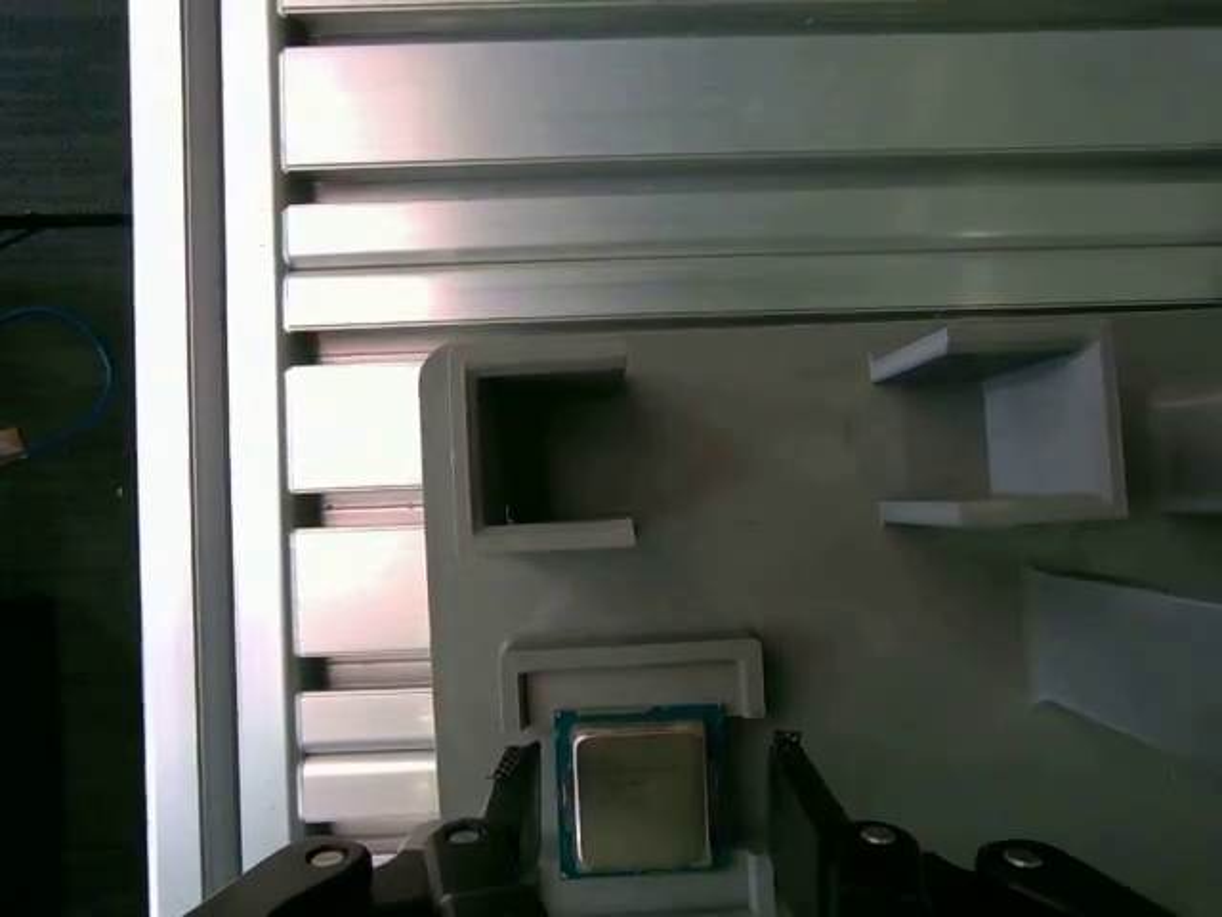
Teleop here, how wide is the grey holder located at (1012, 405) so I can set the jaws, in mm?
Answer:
47
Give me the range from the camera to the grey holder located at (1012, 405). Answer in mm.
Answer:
170
